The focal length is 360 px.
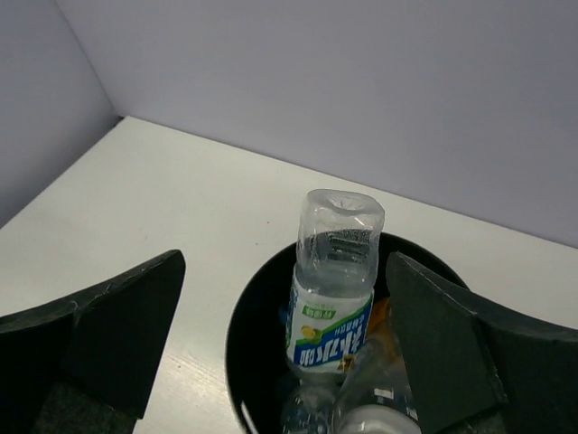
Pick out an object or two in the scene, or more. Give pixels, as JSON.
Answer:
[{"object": "clear bottle", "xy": [334, 271]}]

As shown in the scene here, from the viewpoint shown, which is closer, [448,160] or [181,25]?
[448,160]

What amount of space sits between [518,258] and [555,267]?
5.2 cm

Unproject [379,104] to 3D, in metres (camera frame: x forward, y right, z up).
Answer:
(0.525, 0.123, 0.163)

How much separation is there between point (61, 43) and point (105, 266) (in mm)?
490

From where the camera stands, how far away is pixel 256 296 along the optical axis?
0.29 meters

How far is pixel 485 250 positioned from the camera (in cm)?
56.1

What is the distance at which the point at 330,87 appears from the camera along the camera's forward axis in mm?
544

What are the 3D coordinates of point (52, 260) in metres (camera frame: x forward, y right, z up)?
(0.637, -0.444, -0.084)

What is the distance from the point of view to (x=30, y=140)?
73.9cm

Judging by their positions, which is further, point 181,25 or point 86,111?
point 86,111

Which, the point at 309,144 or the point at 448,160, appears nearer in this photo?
the point at 448,160

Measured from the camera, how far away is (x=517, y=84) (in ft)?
1.36

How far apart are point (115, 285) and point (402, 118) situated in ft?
1.63

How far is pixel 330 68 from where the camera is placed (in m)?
0.52

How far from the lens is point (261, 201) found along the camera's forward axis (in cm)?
67.1

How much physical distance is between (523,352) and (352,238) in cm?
20.5

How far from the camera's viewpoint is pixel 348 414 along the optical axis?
0.670 ft
